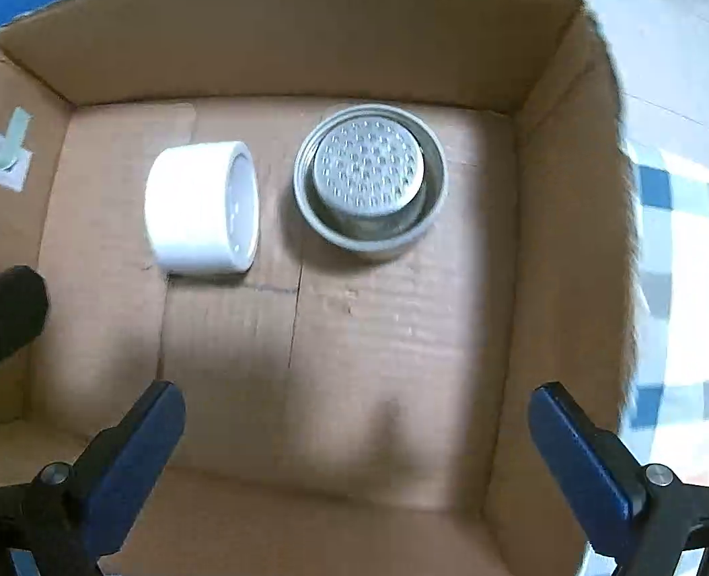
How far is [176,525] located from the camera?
15.2cm

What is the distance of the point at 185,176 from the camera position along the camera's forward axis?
165mm

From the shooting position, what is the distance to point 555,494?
0.435 ft

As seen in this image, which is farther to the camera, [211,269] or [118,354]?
[118,354]

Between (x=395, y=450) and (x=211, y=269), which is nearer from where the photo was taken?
(x=211, y=269)

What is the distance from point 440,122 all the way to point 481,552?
0.223 metres

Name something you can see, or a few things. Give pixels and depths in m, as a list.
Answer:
- checked blue-and-white rug (707, 280): 0.206 m
- white cylinder (200, 208): 0.164 m

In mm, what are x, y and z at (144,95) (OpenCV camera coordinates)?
(-137, -123, 224)

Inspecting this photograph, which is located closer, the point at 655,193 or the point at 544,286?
the point at 544,286

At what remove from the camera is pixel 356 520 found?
18.8 centimetres

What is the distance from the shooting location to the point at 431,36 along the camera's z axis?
161 millimetres

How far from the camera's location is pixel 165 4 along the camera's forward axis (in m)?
0.143

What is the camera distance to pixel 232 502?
0.613ft

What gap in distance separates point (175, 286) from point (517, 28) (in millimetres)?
222

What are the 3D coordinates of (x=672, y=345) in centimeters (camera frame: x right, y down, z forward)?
(20.2, 4.0, 20.6)

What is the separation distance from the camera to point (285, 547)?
0.154 meters

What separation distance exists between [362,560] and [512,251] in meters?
0.170

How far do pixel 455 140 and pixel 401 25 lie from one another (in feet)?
0.253
